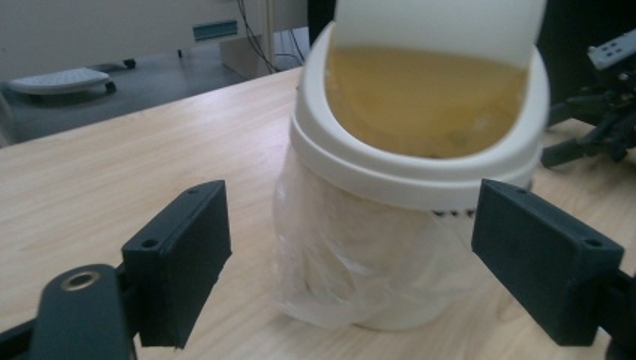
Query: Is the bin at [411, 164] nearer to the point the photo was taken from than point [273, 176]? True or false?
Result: true
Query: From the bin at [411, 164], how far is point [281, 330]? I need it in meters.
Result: 0.152 meters
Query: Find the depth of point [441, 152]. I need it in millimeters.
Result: 195 millimeters
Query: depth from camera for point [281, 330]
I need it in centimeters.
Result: 22.0 centimeters
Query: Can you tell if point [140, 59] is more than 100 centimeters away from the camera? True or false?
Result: true
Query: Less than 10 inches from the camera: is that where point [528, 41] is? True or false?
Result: true
